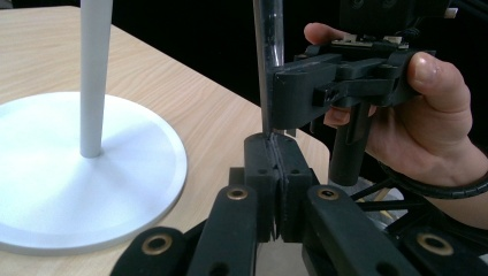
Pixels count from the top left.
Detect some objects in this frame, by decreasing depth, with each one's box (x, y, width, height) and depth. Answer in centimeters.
- black bracelet: [380, 162, 108, 37]; 21.6 cm
- white round-base stand: [0, 92, 186, 163]; 21.3 cm

